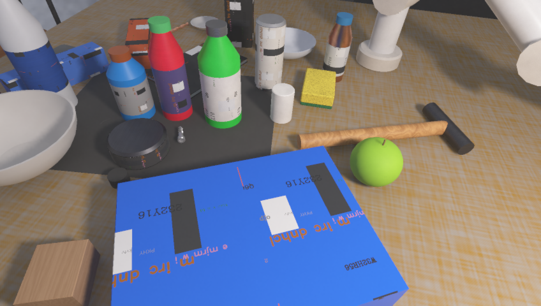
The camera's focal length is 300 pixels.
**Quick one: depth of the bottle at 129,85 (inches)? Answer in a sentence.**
The bottle at 129,85 is at a depth of 18.6 inches.

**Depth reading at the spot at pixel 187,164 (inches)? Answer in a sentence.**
The distance between the camera and the spot at pixel 187,164 comes out to 18.1 inches.

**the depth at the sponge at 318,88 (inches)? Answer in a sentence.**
The z-distance from the camera to the sponge at 318,88 is 22.5 inches.

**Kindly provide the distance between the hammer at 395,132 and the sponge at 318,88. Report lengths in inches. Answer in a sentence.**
The estimated distance from the sponge at 318,88 to the hammer at 395,132 is 6.3 inches.

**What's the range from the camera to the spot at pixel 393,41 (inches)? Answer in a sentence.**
The spot at pixel 393,41 has a depth from the camera of 25.5 inches.

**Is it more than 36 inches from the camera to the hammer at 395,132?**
No.

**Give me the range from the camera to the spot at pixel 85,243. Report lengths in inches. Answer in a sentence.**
Looking through the camera, the spot at pixel 85,243 is about 12.7 inches away.

